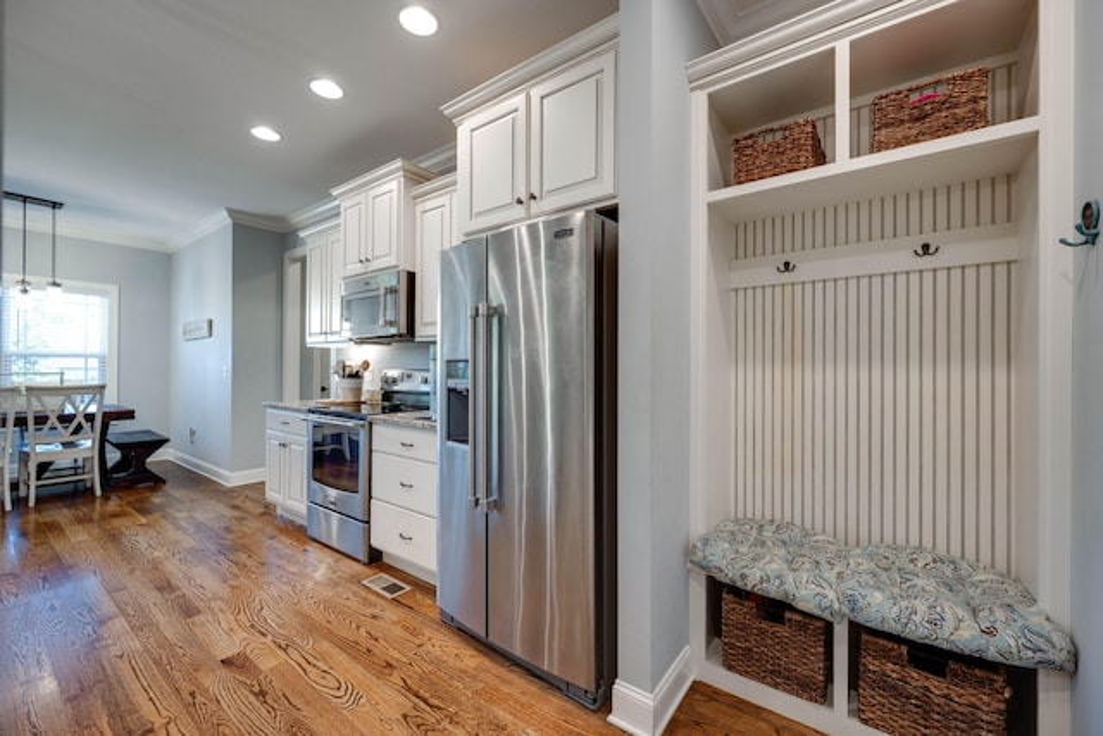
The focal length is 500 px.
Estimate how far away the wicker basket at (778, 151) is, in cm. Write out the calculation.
Edges: (731, 163), (821, 140)
Real size: about 35.7 cm
Size in the image = sqrt((821 - 731)^2 + (163 - 140)^2) = 93 px
Depth = focal length * real size / size in the image = 500 * 35.7 / 93 = 191.9 cm
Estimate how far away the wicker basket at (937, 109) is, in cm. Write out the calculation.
Edges: (872, 123), (988, 95)
Real size: about 39.6 cm
Size in the image = sqrt((988 - 872)^2 + (123 - 95)^2) = 119 px
Depth = focal length * real size / size in the image = 500 * 39.6 / 119 = 166.4 cm
